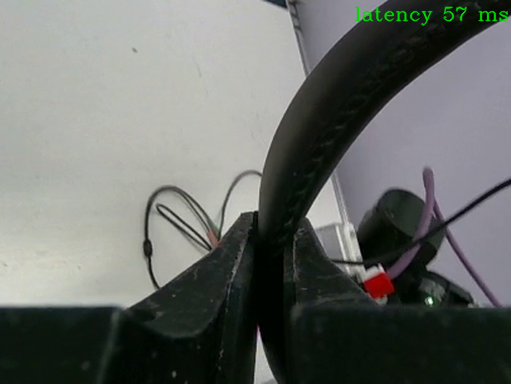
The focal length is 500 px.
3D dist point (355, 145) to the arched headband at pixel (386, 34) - 90 cm.
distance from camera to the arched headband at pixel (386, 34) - 9 cm.
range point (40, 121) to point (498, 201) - 68 cm.
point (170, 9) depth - 76 cm.
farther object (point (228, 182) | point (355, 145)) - Point (355, 145).
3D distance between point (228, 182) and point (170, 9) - 28 cm.
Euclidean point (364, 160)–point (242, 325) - 91 cm.
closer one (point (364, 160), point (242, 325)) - Point (242, 325).
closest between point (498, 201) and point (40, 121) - Point (40, 121).
